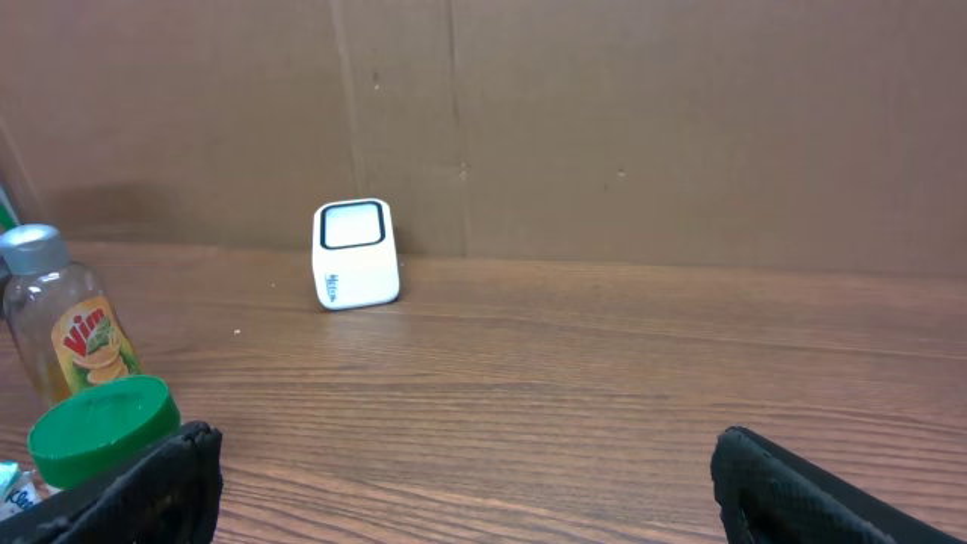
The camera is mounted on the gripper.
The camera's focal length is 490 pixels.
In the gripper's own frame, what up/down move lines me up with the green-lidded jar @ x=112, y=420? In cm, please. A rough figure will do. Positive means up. -12
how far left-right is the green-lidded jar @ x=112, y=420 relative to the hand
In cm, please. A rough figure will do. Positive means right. -20
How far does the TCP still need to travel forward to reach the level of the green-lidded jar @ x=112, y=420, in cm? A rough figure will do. 14
